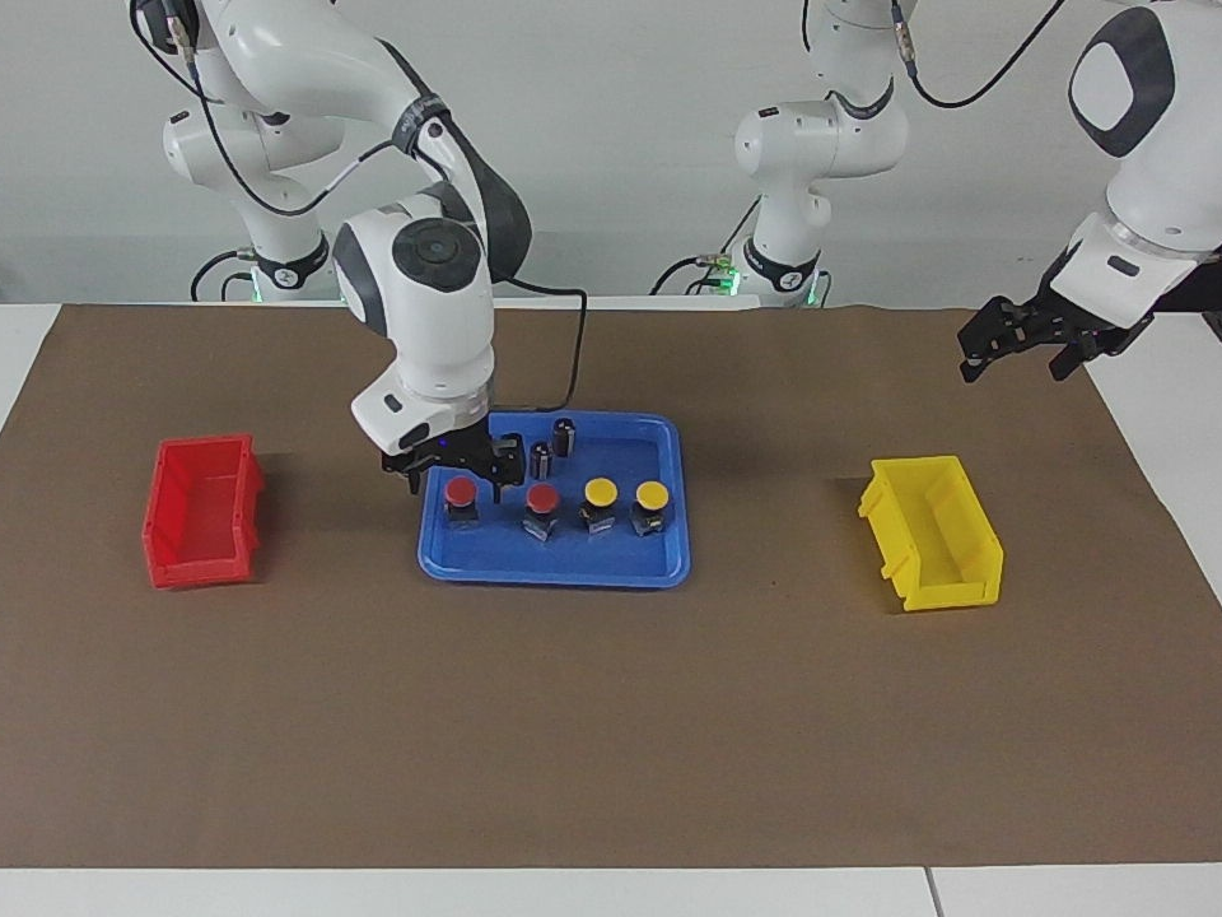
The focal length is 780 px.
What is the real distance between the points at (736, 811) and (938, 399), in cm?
68.0
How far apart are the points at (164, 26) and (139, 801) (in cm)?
78.5
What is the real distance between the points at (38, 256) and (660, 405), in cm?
163.4
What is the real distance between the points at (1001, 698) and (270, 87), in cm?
99.8
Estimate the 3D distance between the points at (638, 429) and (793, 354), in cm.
28.9
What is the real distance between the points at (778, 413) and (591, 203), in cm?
92.0
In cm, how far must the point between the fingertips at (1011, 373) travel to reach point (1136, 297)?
20.9
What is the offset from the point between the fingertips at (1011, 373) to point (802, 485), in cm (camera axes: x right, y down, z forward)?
-11.2, 12.1, 27.6
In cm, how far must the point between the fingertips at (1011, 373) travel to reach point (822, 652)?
36.8
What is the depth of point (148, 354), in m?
1.168
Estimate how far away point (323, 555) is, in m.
0.979
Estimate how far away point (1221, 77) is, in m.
0.502
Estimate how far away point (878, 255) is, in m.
1.997
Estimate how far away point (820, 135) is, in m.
1.107
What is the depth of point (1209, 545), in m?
1.018
